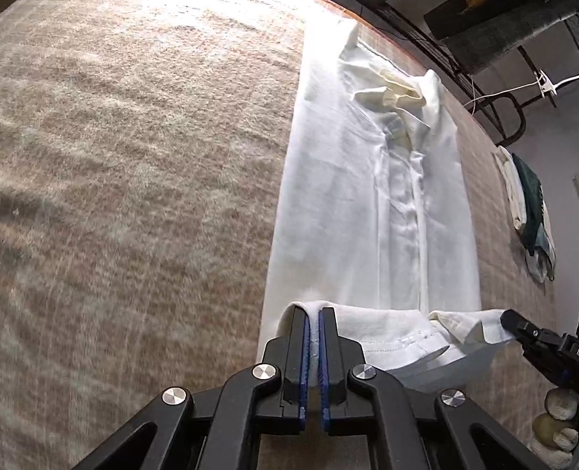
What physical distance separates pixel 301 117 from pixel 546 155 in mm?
1522

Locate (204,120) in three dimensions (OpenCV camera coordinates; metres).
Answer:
(-0.055, -0.073, 0.169)

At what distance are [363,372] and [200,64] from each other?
0.22 metres

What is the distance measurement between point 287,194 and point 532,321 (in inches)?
18.75

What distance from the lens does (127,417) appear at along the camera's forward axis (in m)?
0.10

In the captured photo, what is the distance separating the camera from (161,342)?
4.75 inches

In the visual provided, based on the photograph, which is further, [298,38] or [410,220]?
[298,38]

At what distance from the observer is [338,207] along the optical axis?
18.9 centimetres

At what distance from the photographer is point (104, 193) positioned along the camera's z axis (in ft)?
0.42

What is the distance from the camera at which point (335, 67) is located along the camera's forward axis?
9.58 inches

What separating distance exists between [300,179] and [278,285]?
0.233 feet

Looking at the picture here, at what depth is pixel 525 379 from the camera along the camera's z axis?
0.28 metres

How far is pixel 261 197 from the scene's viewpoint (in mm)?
171

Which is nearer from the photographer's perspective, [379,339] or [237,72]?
[379,339]

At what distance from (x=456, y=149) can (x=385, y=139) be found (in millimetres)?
153

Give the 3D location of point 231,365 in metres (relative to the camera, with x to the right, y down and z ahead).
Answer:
(-0.030, 0.065, 0.132)

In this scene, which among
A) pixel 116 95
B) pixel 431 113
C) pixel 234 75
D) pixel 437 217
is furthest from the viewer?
pixel 431 113

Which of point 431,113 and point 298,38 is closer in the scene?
point 298,38

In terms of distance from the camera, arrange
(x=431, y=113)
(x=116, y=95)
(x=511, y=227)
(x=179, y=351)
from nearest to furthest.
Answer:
(x=179, y=351) < (x=116, y=95) < (x=431, y=113) < (x=511, y=227)

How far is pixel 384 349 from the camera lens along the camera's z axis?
14.8 centimetres

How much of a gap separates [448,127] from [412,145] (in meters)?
0.13

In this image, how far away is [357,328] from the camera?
0.15m

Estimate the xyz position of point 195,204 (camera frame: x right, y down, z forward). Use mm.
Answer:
(-51, -16, 150)
